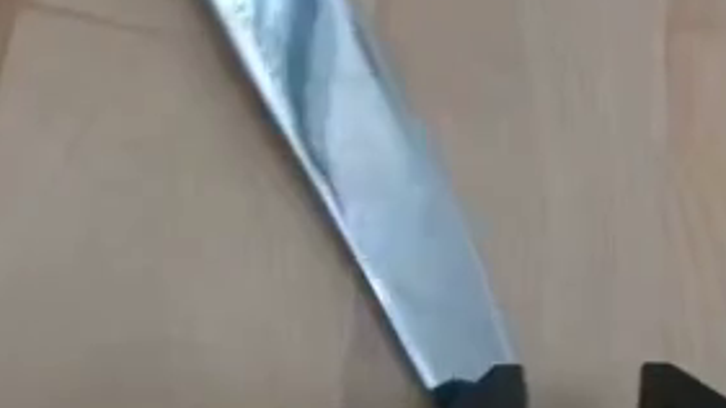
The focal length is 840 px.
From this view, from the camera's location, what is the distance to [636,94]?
0.420ft

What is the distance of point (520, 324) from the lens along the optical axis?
11.2 centimetres

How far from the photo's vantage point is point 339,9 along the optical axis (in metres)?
0.123

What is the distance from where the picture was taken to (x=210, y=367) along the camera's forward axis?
10.4cm

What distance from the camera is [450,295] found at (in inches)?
4.39

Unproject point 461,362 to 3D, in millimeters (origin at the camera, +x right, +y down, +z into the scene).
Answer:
(13, 21, 108)

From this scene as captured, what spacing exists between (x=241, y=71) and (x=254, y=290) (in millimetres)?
30

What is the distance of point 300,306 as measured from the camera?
10.8cm

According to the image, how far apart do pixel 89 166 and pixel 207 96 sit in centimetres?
1.7

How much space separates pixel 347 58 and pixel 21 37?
0.134ft

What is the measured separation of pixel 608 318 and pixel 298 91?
5.3 cm

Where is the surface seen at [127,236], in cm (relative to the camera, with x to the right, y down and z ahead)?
(-2.8, 0.4, 10.8)

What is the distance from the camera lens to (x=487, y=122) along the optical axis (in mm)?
121

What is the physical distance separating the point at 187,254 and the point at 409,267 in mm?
28

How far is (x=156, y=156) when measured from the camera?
0.111 meters

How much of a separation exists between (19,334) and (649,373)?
74mm

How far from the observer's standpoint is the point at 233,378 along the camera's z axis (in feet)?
0.341

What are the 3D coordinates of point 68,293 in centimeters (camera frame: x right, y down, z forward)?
(-3.4, 1.1, 10.4)
